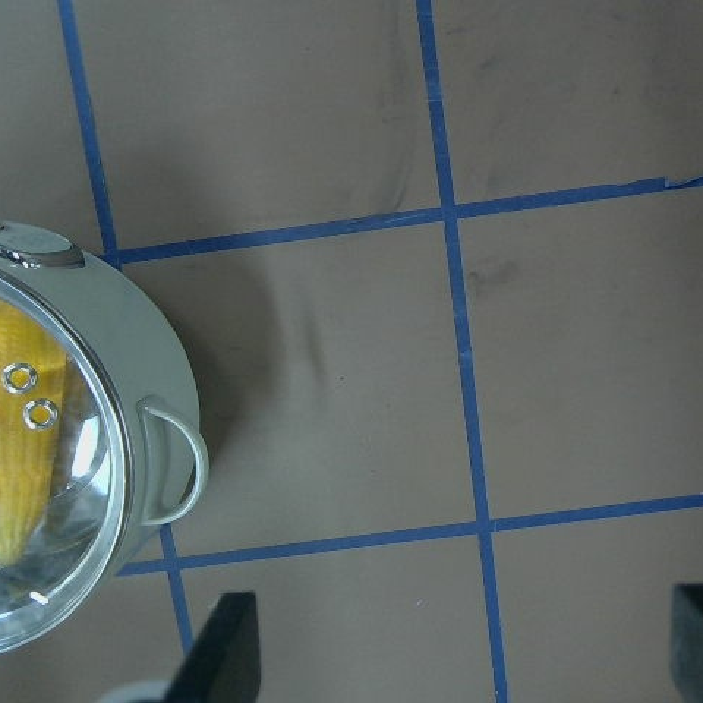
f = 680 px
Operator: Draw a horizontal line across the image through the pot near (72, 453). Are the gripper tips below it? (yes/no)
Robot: yes
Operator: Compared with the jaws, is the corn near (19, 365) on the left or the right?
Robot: left
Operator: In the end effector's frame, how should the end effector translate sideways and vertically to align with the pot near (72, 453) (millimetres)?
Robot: 232 millimetres to the left; 34 millimetres down
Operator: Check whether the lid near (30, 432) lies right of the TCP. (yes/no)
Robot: no
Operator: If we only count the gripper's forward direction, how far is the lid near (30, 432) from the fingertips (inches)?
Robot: about 10.1 inches
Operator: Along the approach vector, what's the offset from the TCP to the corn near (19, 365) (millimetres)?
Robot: about 246 millimetres
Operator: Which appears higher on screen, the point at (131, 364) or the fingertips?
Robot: the point at (131, 364)
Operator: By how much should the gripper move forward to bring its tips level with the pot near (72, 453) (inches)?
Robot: about 11.0 inches
